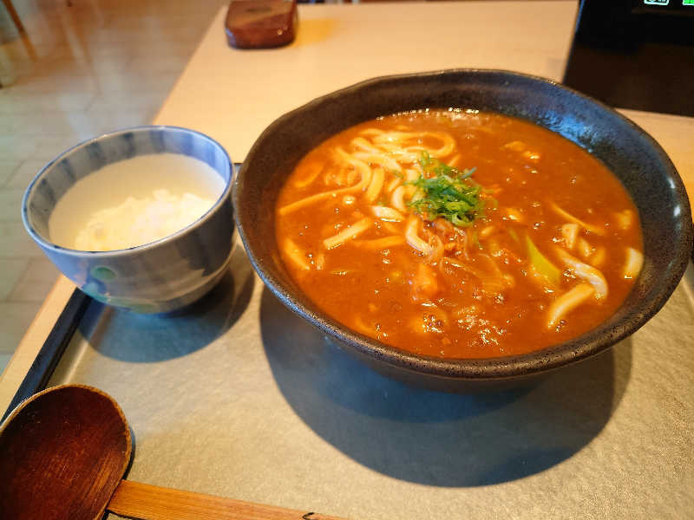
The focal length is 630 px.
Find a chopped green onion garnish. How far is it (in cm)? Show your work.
Pixel: (447, 193)
Opposite edges: (420, 175), (481, 217)
Size in the image = sqrt((481 - 420)^2 + (217 - 175)^2) = 74 px
Real size ≈ 3.6 cm
Depth = focal length * real size / size in the image = 630 * 3.6 / 74 = 30.6 cm
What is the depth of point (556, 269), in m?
0.28
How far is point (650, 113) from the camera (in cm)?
41.4
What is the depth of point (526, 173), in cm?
33.1
